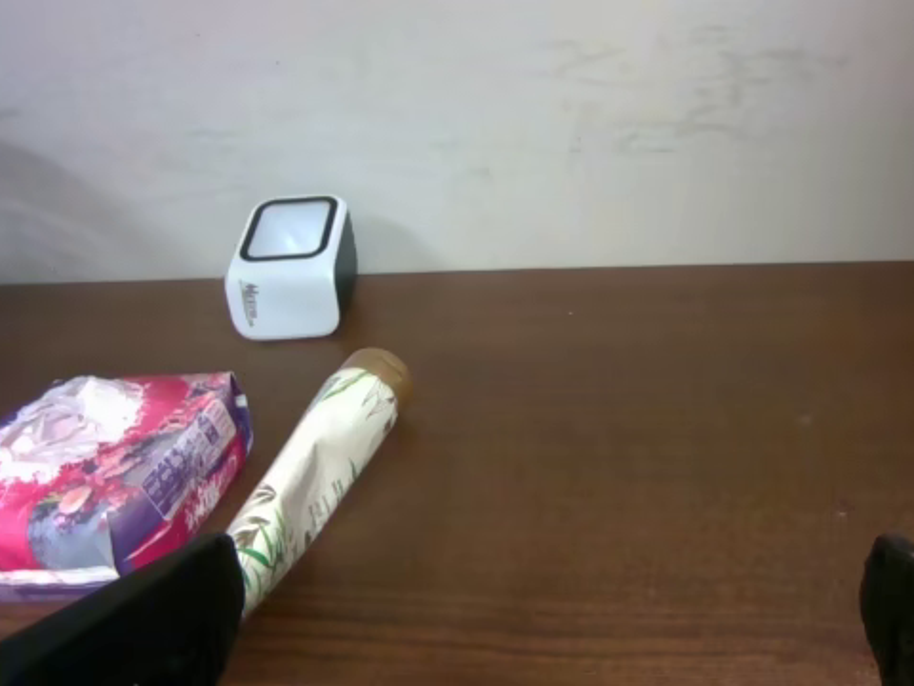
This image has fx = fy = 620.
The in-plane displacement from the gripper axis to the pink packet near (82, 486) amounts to 21.4cm to the left and 10.7cm down.
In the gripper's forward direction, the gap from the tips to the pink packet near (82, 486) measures 15.5cm.
